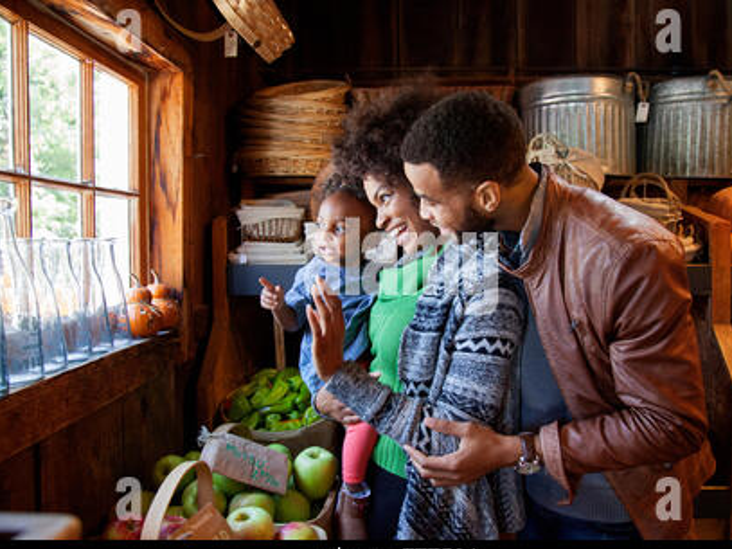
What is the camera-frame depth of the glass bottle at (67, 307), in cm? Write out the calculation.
Edge pixels: (54, 239), (83, 359)
True size across the line of sight ≈ 30.8 cm
Size in the image = √((83 - 54)² + (359 - 239)²) = 123 px
Focal length ≈ 550 px
Distance = focal length · true size / size in the image = 550 · 30.8 / 123 = 137.7 cm
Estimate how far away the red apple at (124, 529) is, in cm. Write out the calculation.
Edge pixels: (104, 531), (140, 531)
True size across the line of sight ≈ 7.7 cm
Size in the image = 140 - 104 = 36 px
Distance = focal length · true size / size in the image = 550 · 7.7 / 36 = 117.6 cm
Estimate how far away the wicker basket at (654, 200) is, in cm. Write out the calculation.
Edge pixels: (623, 186), (682, 220)
True size across the line of sight ≈ 26.9 cm
Size in the image = √((682 - 623)² + (220 - 186)²) = 68 px
Distance = focal length · true size / size in the image = 550 · 26.9 / 68 = 217.6 cm
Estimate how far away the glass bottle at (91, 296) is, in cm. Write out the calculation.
Edge pixels: (81, 238), (97, 352)
True size across the line of sight ≈ 30.4 cm
Size in the image = √((97 - 81)² + (352 - 238)²) = 115 px
Distance = focal length · true size / size in the image = 550 · 30.4 / 115 = 145.4 cm
